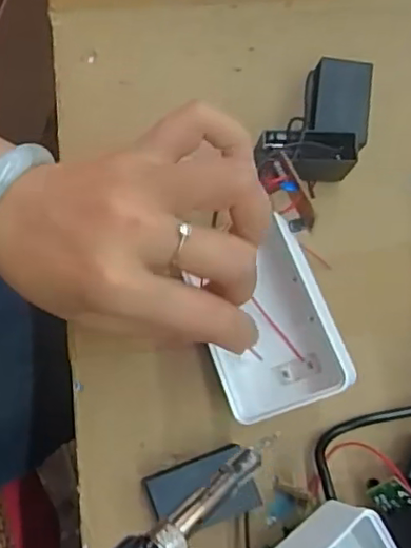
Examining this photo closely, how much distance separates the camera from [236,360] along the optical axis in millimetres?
319

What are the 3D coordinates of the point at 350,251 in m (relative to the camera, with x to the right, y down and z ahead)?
(0.075, -0.013, 0.352)

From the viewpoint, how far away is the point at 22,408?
0.482 meters

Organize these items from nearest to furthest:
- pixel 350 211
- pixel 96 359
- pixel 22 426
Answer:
pixel 96 359
pixel 350 211
pixel 22 426

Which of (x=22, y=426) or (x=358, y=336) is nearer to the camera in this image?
(x=358, y=336)

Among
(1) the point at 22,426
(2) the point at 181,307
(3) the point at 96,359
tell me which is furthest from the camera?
(1) the point at 22,426

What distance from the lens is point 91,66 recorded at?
35.2 centimetres

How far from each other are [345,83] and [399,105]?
37mm

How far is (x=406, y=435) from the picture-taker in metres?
0.338

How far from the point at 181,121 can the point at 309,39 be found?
0.536ft

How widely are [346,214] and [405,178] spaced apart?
41mm

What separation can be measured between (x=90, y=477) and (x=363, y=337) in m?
0.158

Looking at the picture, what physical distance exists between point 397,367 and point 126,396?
0.460ft

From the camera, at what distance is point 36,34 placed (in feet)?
3.574

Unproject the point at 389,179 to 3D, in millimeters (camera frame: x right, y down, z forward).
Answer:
(99, -53, 364)

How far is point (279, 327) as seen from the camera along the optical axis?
0.314m

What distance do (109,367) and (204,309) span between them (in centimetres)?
9.5

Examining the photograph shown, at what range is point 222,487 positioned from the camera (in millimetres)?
229

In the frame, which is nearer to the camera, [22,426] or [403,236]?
[403,236]

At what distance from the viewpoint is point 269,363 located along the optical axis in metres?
0.318

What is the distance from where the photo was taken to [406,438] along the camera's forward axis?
13.28 inches

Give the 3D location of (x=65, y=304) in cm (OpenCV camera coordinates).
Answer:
(-6.0, 1.3, 26.2)
